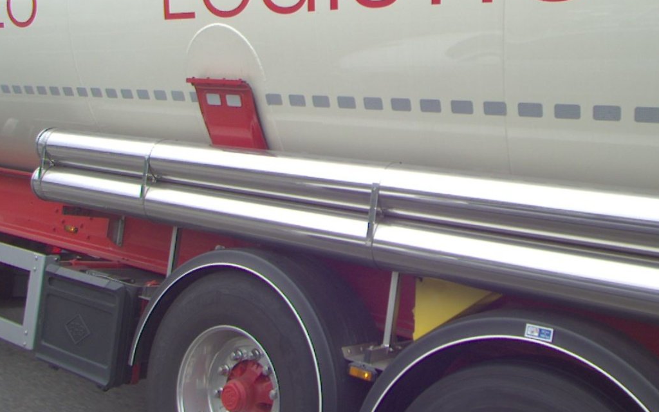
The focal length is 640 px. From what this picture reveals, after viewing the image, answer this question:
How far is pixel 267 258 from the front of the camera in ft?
10.8

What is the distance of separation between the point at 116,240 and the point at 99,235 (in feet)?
0.76

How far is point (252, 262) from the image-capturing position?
133 inches

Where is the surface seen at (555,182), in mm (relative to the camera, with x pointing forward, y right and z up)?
(2242, 821, 82)

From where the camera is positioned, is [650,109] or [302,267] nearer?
[650,109]

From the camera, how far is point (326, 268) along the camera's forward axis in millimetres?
3026

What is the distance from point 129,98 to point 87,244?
46.0 inches

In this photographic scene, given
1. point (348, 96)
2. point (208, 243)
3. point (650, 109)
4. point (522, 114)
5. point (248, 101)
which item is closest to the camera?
point (650, 109)

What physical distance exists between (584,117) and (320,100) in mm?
1055

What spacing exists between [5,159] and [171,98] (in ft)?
7.39

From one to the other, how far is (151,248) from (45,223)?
1.08m

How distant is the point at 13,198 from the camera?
470 centimetres

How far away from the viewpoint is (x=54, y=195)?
445 cm

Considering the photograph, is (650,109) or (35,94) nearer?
(650,109)

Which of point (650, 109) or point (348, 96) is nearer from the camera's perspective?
point (650, 109)

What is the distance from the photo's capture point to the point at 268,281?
3.30m

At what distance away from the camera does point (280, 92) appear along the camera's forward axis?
268 cm

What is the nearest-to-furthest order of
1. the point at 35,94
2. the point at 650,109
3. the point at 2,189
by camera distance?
the point at 650,109, the point at 35,94, the point at 2,189

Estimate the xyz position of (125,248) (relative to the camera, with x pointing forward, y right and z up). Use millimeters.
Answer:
(3976, -1231, -248)

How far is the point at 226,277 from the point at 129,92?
1.06m

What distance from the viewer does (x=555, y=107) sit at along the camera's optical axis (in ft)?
6.78

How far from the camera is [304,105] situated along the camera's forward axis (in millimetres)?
2751

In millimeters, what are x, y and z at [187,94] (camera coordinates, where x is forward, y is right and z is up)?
(3166, -685, 520)
